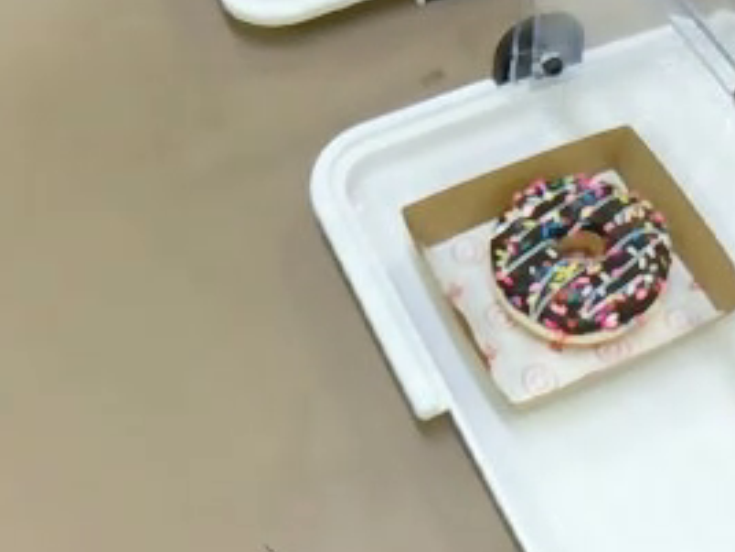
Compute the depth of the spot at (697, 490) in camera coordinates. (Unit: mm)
Looks like 456 mm.

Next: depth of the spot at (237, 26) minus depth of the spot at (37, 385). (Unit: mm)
129 mm.

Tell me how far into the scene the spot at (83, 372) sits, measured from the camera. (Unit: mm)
Estimated at 531 mm.

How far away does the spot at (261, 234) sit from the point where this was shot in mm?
It's roughly 566 mm from the lens.

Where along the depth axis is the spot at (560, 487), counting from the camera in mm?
That's 464 mm.

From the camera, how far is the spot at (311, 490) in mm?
483 mm.

